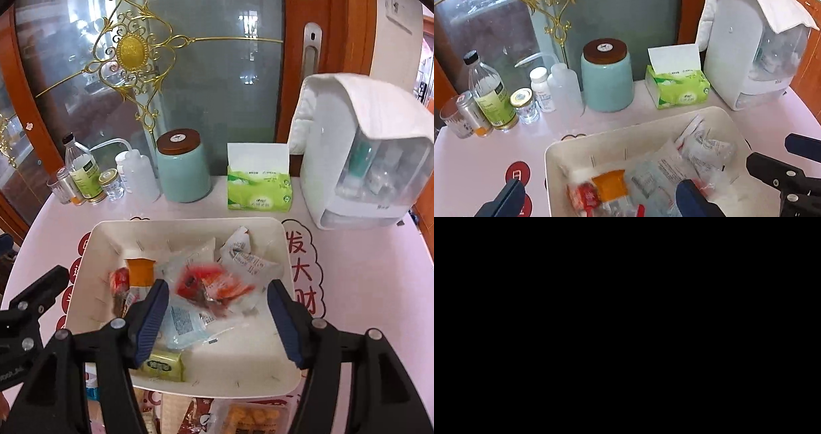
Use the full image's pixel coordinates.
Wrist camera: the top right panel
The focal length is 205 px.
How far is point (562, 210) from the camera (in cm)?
27.3
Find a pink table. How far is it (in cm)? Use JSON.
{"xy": [473, 166], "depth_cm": 39.0}
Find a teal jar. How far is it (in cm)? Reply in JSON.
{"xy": [607, 77], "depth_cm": 37.7}
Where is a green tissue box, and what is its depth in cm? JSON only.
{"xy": [677, 87], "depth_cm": 39.8}
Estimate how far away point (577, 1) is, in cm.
36.3
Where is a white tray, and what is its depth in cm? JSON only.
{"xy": [633, 129], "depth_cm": 31.5}
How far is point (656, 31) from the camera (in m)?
0.454
